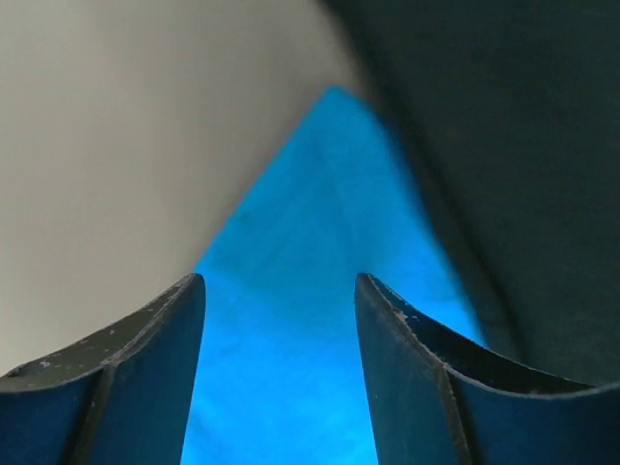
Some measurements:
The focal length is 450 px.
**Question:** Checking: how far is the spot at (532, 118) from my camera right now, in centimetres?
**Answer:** Approx. 11.5 cm.

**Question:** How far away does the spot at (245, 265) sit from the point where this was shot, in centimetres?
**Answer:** Approx. 15.8 cm.

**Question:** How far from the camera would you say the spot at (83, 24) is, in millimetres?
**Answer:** Approx. 145 mm.

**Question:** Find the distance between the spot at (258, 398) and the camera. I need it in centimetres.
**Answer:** Approx. 17.0 cm.

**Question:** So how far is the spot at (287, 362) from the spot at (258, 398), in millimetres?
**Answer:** Approx. 19 mm.

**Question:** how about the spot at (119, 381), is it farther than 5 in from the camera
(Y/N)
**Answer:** N.

